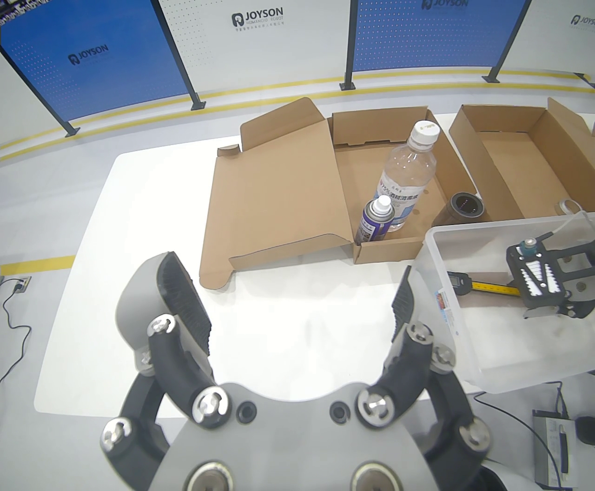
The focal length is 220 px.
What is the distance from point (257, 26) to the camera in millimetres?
1702

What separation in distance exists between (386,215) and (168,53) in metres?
2.567

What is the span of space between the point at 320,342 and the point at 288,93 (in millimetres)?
2467

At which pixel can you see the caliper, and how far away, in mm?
(492, 287), 330 mm

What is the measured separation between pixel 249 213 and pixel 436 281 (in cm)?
32.4

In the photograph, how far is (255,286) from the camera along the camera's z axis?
0.381 m

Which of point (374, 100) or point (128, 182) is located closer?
point (128, 182)

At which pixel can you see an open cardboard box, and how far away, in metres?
(288, 186), 0.421 metres

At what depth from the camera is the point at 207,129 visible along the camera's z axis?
1983 mm

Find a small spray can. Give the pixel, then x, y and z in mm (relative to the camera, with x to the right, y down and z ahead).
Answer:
[375,218], at (115, -52, 308)

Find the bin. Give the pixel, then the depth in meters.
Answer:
[510, 367], 0.292 meters

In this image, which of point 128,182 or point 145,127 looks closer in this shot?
point 128,182

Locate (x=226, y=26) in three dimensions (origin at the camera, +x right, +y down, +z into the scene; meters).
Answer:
(-0.545, -1.855, 1.681)

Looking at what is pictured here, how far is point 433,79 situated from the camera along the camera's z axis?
2.018 meters

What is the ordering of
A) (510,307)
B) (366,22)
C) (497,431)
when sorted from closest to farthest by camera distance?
(510,307) < (497,431) < (366,22)

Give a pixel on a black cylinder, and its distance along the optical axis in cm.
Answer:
(465,208), 34.7 cm

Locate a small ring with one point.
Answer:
(568, 204)

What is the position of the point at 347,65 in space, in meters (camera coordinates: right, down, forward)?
(0.499, -1.754, 1.967)

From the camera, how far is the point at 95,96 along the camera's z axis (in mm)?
2031

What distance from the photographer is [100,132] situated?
2.155m

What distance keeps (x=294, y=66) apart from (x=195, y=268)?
238.3cm

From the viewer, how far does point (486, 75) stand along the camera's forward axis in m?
2.023

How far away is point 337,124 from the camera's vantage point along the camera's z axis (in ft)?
1.553
